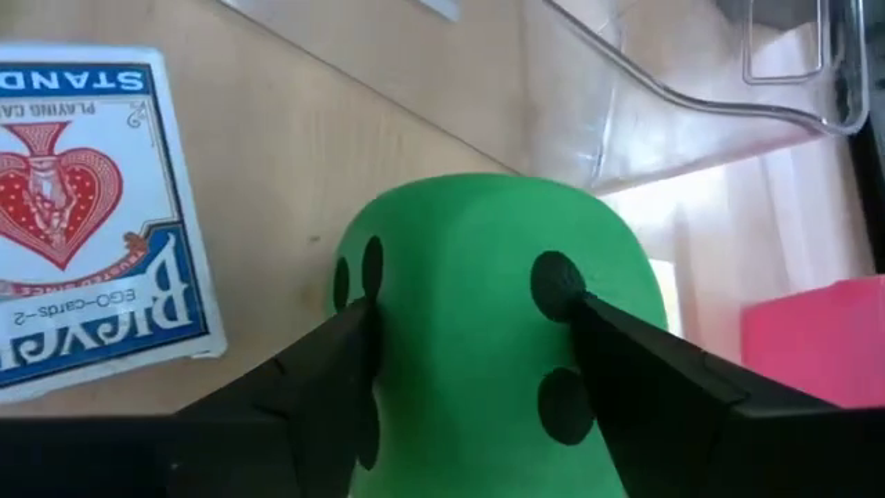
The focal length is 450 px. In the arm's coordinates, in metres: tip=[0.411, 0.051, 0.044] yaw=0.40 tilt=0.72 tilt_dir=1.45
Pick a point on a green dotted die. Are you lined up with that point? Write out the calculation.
Green dotted die: pixel (465, 332)
Going straight down, the gripper lands at: (483, 321)
Error right in the picture ≈ -0.012 m
Error up in the picture ≈ -0.003 m
Picture right, in the arm's axes = (cos(yaw), sin(yaw)) = (cos(0.40), sin(0.40)) = (0.921, 0.389)
Picture up, in the arm's axes = (-sin(yaw), cos(yaw)) = (-0.389, 0.921)
Move = error right × picture right + error up × picture up = -0.012 × (0.921, 0.389) + (-0.003) × (-0.389, 0.921) = (-0.010, -0.007) m
Goal = tip + move = (0.411, 0.051) + (-0.010, -0.007) = (0.401, 0.044) m
Length of the move = √((-0.010)² + (-0.007)²) = 0.012 m
Lined up (within 0.02 m)? 0.012 < 0.02, so yes
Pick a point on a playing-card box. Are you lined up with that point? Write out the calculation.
Playing-card box: pixel (83, 234)
Going straight down, the gripper lands at: (483, 321)
Error right in the picture ≈ -0.095 m
Error up in the picture ≈ 0.022 m
Picture right, in the arm's axes = (cos(yaw), sin(yaw)) = (cos(0.40), sin(0.40)) = (0.921, 0.389)
Picture up, in the arm's axes = (-sin(yaw), cos(yaw)) = (-0.389, 0.921)
Move = error right × picture right + error up × picture up = -0.095 × (0.921, 0.389) + 0.022 × (-0.389, 0.921) = (-0.096, -0.017) m
Goal = tip + move = (0.411, 0.051) + (-0.096, -0.017) = (0.315, 0.034) m
Length of the move = √((-0.096)² + (-0.017)²) = 0.097 m
Lined up (within 0.02 m)? 0.097 ≥ 0.02, so no
